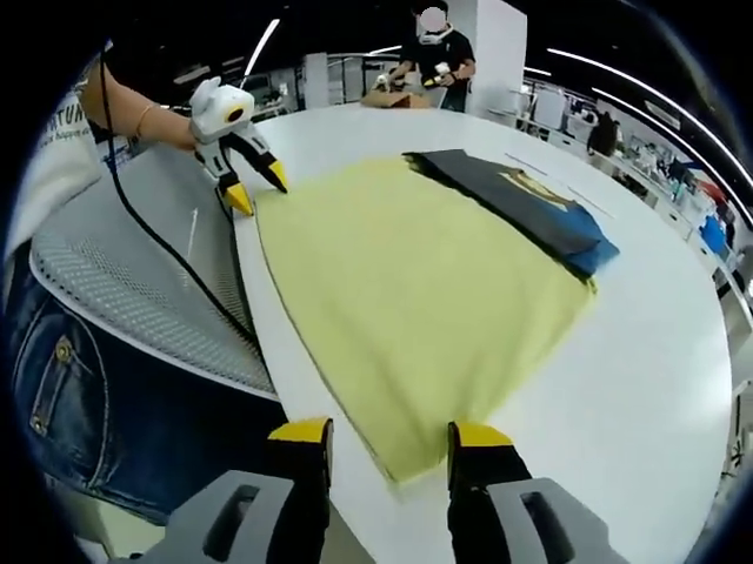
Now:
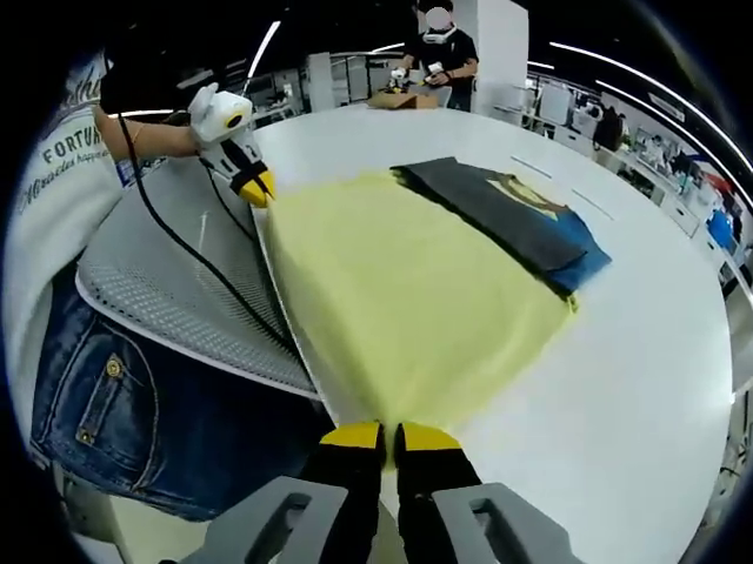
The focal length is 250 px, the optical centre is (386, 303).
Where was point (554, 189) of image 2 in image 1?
[557, 186]
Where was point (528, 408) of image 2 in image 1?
[533, 420]
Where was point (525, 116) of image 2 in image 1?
[519, 120]
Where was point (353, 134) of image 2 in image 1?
[345, 129]
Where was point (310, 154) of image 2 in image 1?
[299, 147]
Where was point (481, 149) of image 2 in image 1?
[476, 147]
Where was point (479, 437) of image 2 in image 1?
hidden
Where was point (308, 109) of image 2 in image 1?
[303, 108]
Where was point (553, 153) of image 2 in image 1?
[550, 154]
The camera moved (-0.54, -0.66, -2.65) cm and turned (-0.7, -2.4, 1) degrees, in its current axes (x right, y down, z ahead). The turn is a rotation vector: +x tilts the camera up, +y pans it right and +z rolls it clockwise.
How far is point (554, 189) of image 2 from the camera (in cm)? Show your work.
Same point in image 1: (557, 186)
Lens distortion: too large to triangulate
Depth ≈ 36.1 cm
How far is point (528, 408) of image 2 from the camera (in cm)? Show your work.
Same point in image 1: (533, 420)
Lens distortion: too large to triangulate
Depth ≈ 13.9 cm
